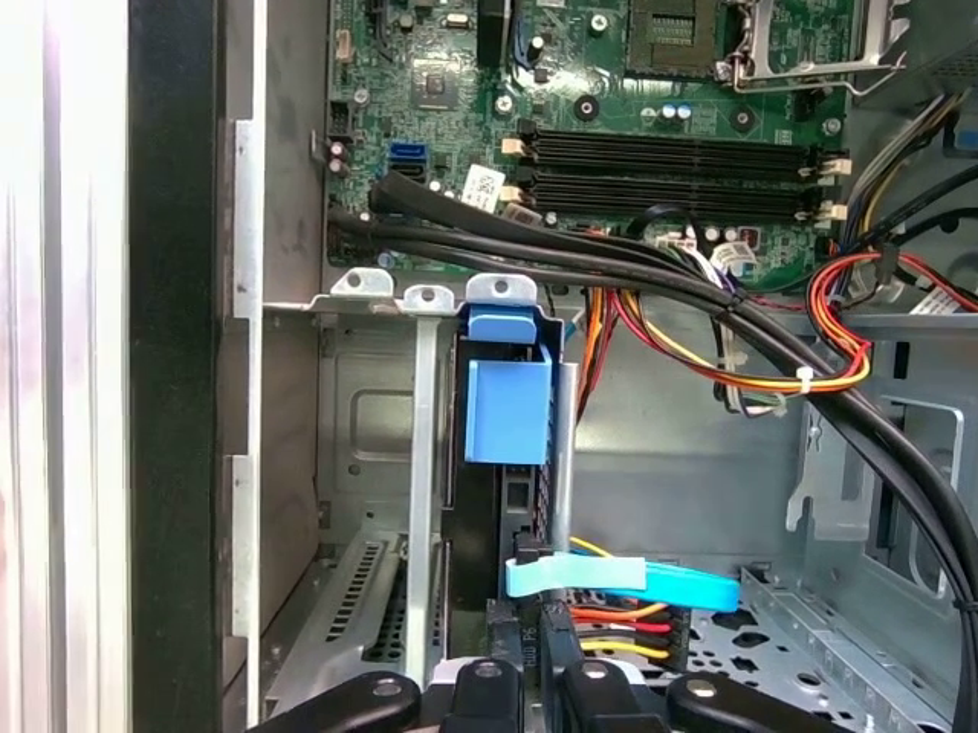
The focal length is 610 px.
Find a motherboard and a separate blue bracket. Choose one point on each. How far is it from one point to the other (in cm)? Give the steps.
Motherboard: at (592, 110), depth ≈ 28.2 cm
Separate blue bracket: at (663, 584), depth ≈ 15.6 cm
Difference in the image plane ≈ 17.8 cm
Depth difference = 28.2 − 15.6 = 12.6 cm
Total distance = √(difference in the image plane² + depth difference²) = √(17.8² + 12.6²) = 21.8 cm
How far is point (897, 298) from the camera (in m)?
0.29
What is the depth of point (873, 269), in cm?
28.6
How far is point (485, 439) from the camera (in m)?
0.15
